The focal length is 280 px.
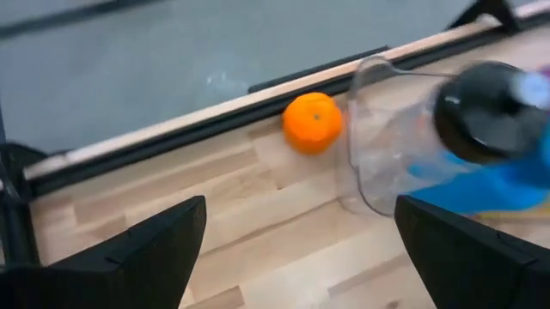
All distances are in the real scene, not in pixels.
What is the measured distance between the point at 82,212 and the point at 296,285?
27.3 cm

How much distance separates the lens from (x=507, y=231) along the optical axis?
36.4 cm

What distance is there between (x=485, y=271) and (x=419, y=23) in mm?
1748

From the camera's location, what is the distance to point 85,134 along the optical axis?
1230 millimetres

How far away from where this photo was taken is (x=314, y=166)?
0.37m

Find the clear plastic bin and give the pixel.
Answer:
[388,147]

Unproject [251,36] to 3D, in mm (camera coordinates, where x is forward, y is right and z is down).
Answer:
(1402, -132, -611)

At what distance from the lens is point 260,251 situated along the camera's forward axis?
33.7cm

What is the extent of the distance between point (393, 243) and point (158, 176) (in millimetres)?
309

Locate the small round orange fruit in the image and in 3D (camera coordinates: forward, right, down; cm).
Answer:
[313,124], at (32.6, 4.2, -3.8)

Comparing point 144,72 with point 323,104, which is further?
point 144,72

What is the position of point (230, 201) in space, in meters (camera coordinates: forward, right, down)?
(0.350, -0.059, 0.055)

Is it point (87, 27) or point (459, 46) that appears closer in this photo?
point (459, 46)

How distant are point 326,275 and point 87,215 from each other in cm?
29.9

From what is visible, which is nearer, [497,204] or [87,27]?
[497,204]

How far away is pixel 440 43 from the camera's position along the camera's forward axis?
1.373 ft

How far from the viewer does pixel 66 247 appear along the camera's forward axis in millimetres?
324

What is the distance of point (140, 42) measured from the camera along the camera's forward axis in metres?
1.37

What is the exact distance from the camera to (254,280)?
32.9cm
